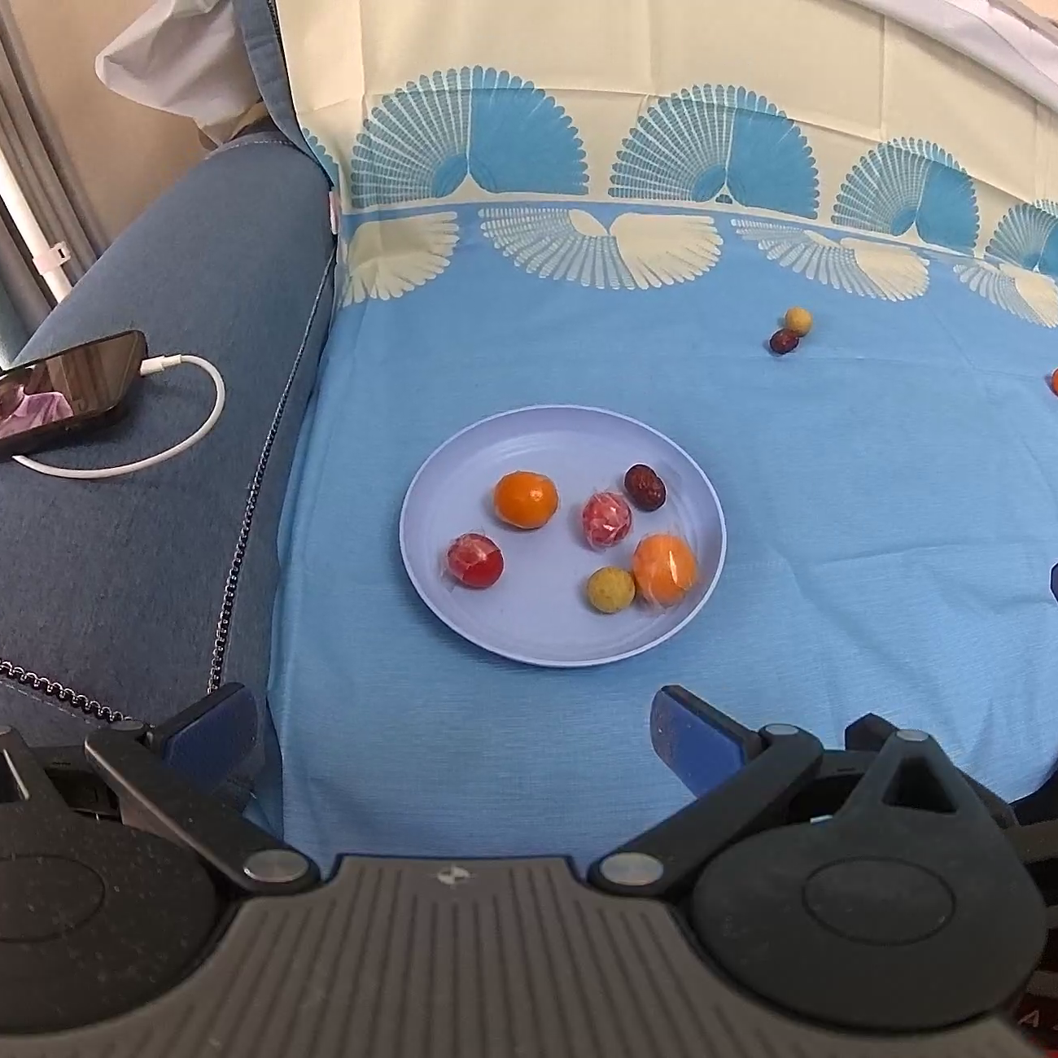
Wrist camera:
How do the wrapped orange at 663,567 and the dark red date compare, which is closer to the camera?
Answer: The wrapped orange is the nearer one.
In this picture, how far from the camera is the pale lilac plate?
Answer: I'd say 13.7in.
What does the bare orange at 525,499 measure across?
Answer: Best guess: 1.6in.
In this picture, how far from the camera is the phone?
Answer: Its depth is about 10.3in.
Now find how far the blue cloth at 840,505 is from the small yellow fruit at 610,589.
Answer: Just about 7.9in.
